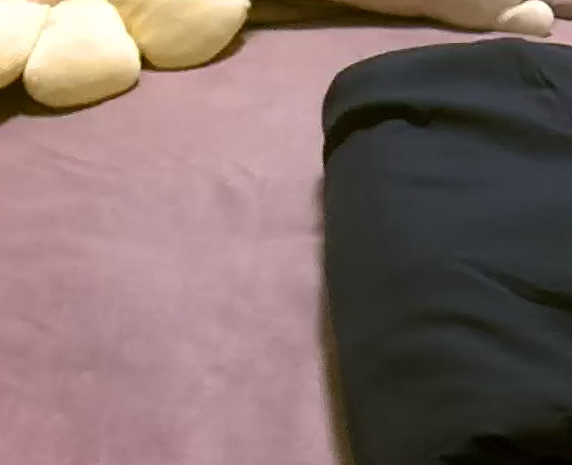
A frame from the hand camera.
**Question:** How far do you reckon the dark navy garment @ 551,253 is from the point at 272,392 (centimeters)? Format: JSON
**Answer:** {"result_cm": 17.0}

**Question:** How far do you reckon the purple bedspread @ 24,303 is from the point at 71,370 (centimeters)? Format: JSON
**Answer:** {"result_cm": 8.5}

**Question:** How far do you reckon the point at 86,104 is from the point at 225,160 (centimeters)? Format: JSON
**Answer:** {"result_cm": 24.2}

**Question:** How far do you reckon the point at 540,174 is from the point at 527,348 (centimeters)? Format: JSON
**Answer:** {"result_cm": 11.2}

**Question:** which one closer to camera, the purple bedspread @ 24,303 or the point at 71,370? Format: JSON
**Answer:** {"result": "point at 71,370"}

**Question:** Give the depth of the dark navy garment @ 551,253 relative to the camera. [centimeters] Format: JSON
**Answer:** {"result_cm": 23.9}

